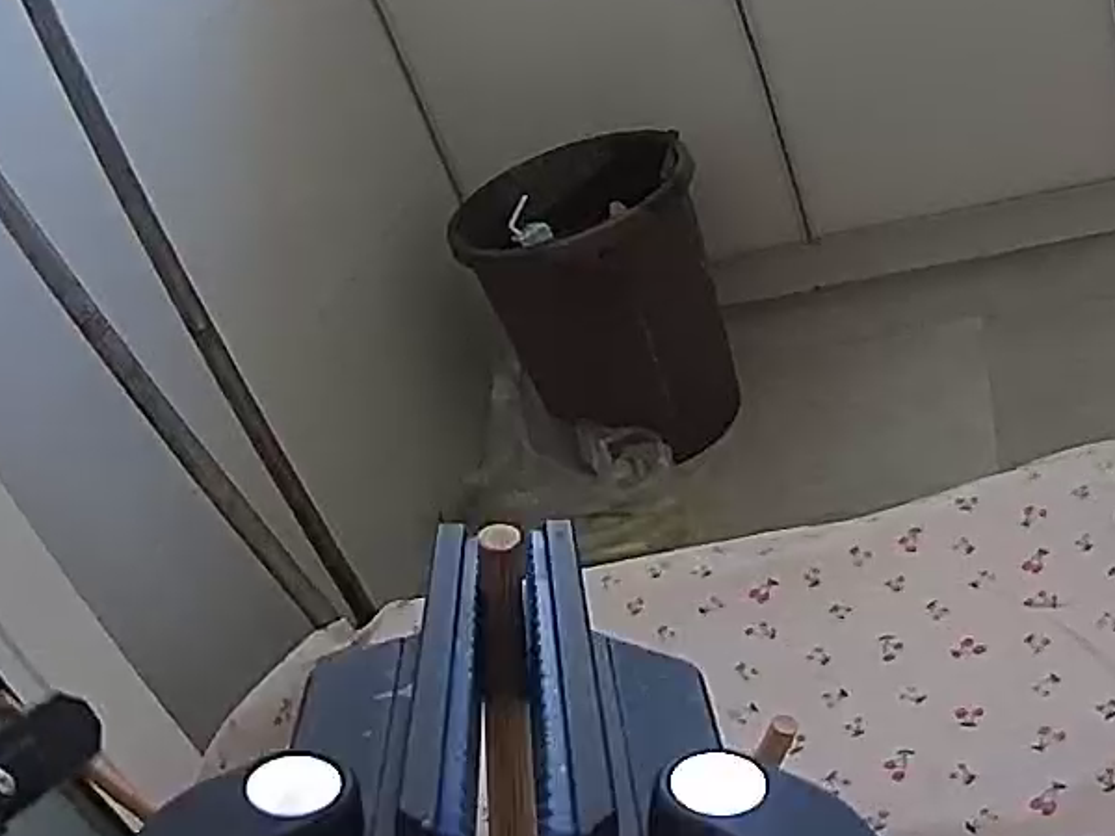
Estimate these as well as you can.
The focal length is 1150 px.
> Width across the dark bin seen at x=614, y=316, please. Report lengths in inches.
8.5 inches
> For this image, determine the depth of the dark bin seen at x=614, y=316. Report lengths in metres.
1.103 metres
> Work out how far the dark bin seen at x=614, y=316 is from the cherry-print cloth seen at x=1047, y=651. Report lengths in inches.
25.4 inches
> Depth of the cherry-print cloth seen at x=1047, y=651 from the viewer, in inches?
19.4 inches
